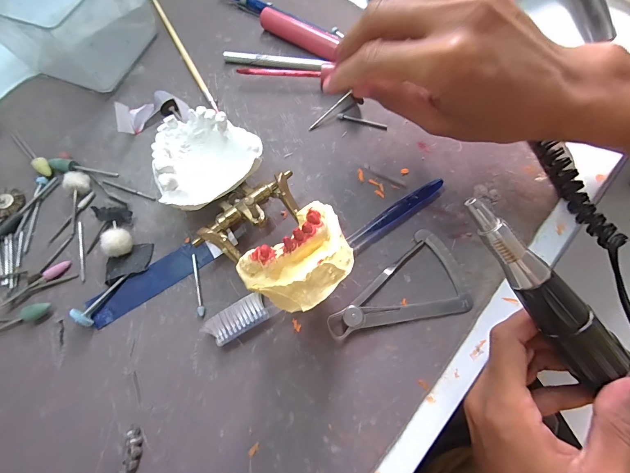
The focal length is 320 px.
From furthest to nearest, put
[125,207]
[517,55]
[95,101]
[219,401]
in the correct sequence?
1. [95,101]
2. [125,207]
3. [219,401]
4. [517,55]

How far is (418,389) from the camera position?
0.195m

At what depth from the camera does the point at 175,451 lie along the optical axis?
0.182 metres

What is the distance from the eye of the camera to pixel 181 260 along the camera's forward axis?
0.220 meters

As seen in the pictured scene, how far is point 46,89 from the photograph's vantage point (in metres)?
0.263

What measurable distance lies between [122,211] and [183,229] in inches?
1.69

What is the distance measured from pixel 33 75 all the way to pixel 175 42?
12.2 cm

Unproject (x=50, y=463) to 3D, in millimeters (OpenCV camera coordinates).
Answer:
(-150, 129, 179)

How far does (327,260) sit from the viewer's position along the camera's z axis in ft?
0.470

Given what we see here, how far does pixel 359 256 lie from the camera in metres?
0.224

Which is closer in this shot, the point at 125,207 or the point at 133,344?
the point at 133,344

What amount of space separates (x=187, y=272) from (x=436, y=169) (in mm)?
201

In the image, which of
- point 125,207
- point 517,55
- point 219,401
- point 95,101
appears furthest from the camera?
point 95,101

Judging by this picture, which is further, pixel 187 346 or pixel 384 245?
pixel 384 245

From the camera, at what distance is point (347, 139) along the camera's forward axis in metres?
0.254

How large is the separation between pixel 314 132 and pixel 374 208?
3.17 inches

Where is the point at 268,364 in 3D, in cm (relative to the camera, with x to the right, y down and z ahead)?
(-2.9, 8.0, 19.8)

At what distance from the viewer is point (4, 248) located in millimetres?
218

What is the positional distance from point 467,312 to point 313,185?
0.139 metres

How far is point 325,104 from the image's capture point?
0.266 metres

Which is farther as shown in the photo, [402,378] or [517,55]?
[402,378]

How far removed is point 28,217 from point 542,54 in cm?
34.3

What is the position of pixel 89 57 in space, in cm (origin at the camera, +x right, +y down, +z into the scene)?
(-19.4, -15.5, 27.3)
